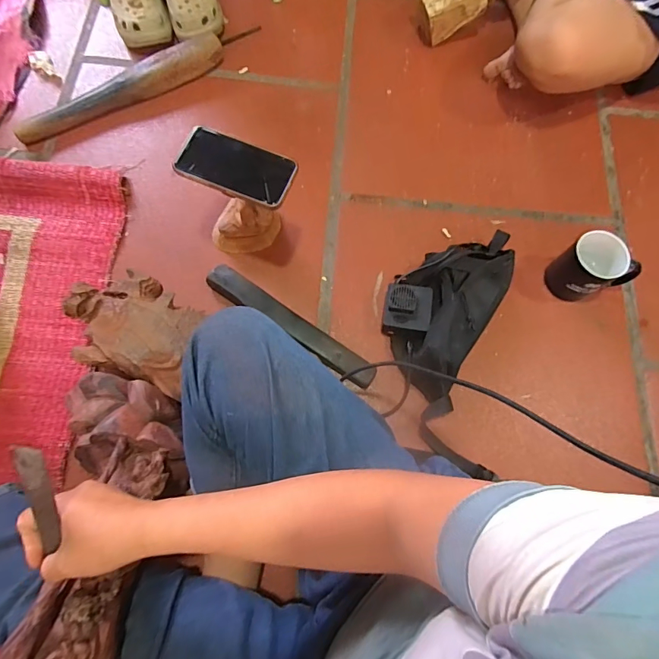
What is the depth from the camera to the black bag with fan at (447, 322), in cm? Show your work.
Edges: (508, 233), (428, 403)
Real span across the line of sight ≈ 29.4 cm
Apparent span = √((508 - 428)² + (403 - 233)²) = 188 px
Focal length ≈ 420 px
Depth = focal length × real span / apparent span = 420 × 29.4 / 188 = 65.7 cm
